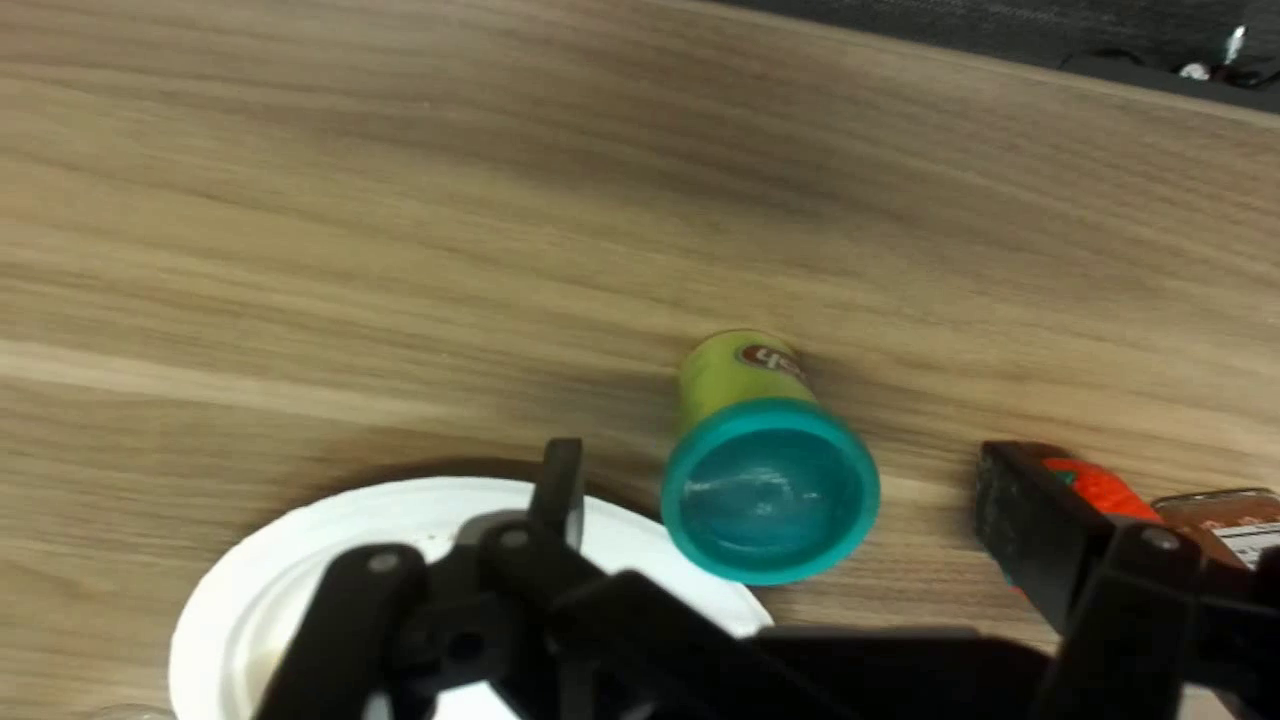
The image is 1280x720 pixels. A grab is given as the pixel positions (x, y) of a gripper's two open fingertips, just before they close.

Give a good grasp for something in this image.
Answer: [[625, 466], [888, 400]]

